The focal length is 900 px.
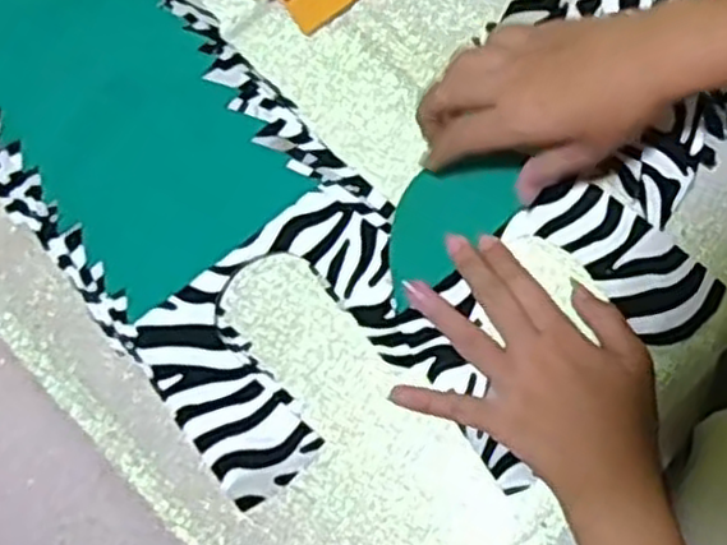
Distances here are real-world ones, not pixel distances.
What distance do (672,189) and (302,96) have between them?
216 mm

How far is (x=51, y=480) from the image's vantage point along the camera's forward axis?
20.47 inches

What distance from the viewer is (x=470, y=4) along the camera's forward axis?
50.7 cm

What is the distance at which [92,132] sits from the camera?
51.8 centimetres

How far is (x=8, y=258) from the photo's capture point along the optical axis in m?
0.531

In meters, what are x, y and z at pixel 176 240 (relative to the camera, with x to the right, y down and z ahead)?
(-0.099, -0.020, 0.510)

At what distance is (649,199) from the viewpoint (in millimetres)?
480

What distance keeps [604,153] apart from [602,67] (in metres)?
0.050

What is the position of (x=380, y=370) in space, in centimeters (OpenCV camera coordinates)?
(1.1, 5.1, 49.7)

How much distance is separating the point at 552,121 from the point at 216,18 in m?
0.222

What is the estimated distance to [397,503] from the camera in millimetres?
495

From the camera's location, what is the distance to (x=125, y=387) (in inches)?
20.21

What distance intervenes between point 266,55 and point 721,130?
0.262 meters

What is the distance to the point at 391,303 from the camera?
49.3cm

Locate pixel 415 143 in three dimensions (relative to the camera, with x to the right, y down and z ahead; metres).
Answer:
(0.030, -0.074, 0.502)

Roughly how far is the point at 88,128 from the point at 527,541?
12.81 inches

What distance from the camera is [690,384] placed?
1.515 ft

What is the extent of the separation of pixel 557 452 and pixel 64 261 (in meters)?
0.285
